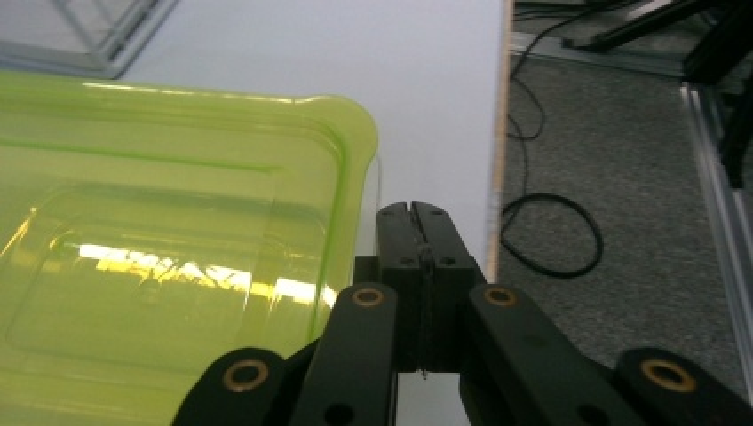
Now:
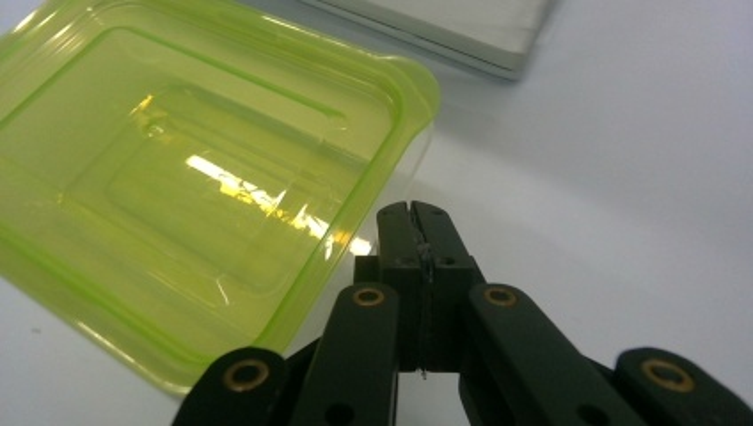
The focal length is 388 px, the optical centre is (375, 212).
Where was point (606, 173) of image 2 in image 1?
[184, 142]
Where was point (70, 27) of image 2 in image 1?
out of view
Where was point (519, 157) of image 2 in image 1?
[107, 146]
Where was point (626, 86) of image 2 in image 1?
[215, 65]
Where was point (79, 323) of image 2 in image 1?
out of view
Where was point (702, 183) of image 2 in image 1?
[265, 132]
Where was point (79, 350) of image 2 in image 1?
out of view
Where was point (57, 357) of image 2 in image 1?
out of view
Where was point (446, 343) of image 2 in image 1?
on the gripper
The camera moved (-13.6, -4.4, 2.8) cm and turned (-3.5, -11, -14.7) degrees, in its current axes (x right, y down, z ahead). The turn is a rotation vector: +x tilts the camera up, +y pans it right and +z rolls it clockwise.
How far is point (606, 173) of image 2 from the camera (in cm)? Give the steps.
Match in image 1: (184, 142)
Lens distortion: small
Without the rotation = (184, 142) rotated by (3.5, 11, 14.7) degrees = (292, 88)
Shift in x = 292 − 606 = -314 px
Pixels from centre = 292 − 375 = -83 px
Depth = (focal length × move right − pixels from centre × move ahead) ÷ shift = (388 × (-13.6) − (-83) × 2.8) ÷ (-314) = (-5276.8 − (-232.4)) ÷ (-314) = -5044.4 ÷ (-314) = 16.1 cm
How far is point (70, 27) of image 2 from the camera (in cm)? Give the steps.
Match in image 1: out of view, so can't triangulate
Estimated depth ≈ 21.2 cm
